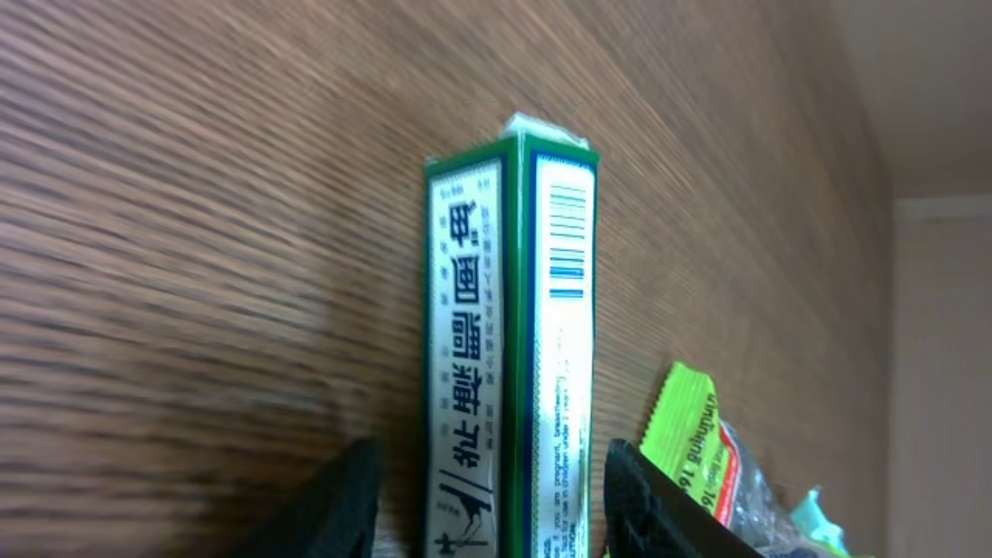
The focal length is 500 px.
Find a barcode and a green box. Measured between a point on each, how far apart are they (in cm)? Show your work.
Barcode: pixel (566, 285), depth ≈ 9.1 cm
Green box: pixel (512, 191), depth ≈ 8.8 cm
Gap in the image plane ≈ 1.9 cm
Depth gap = 9.1 - 8.8 = 0.3 cm
Total distance = √(gap in the image plane² + depth gap²) = √(1.9² + 0.3²) = 1.9 cm
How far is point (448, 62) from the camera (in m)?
0.123
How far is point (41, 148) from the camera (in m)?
0.070
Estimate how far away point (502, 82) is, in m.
0.136
